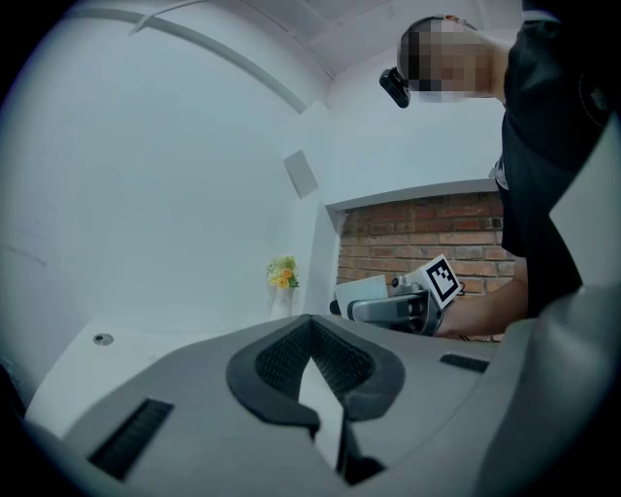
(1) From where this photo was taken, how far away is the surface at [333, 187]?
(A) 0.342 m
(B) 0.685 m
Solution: B
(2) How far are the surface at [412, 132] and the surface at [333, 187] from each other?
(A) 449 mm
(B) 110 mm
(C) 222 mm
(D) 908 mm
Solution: A
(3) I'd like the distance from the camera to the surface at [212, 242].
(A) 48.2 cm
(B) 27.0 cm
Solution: A
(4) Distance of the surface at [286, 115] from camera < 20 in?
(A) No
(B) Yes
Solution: A
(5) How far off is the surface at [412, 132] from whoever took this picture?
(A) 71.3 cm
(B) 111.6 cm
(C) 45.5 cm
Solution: C
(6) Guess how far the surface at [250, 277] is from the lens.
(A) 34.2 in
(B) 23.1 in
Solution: B
